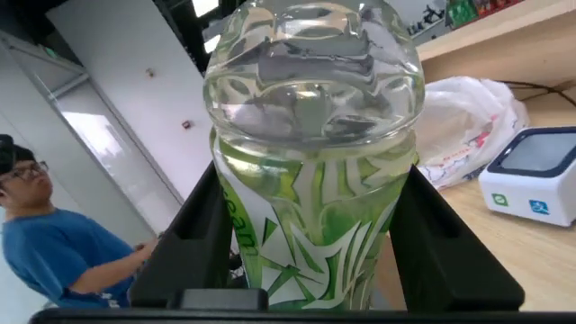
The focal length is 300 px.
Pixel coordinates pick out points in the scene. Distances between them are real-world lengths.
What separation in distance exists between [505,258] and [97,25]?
4148mm

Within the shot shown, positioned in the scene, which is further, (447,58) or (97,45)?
(97,45)

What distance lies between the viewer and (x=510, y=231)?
0.351 meters

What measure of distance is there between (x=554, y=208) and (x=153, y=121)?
12.289 ft

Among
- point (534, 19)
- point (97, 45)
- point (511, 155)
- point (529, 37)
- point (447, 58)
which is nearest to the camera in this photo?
point (511, 155)

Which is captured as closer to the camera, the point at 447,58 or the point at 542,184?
the point at 542,184

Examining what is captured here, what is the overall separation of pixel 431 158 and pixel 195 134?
10.779 feet

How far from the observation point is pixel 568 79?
0.587m

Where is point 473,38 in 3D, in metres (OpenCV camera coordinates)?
(0.429, -0.287, 0.662)

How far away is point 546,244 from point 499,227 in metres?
0.055

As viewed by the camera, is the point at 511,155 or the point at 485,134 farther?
the point at 485,134

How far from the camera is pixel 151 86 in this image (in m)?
3.457

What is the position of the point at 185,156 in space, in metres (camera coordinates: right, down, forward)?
(-1.237, -0.088, 3.607)

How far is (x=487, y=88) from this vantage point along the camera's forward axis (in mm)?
550

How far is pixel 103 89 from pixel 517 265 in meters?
4.029

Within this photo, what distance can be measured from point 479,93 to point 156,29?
11.992 ft

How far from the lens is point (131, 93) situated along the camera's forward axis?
345.1 cm

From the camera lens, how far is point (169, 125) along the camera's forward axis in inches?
139.15

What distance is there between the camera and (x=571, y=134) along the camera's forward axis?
0.335 meters

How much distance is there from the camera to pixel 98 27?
328.8cm

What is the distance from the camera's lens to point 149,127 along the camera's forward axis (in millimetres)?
3512

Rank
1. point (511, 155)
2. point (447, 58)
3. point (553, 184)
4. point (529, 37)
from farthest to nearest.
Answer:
point (447, 58), point (529, 37), point (511, 155), point (553, 184)

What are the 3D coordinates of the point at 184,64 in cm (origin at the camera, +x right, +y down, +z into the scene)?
(-119.6, -115.9, 341.3)
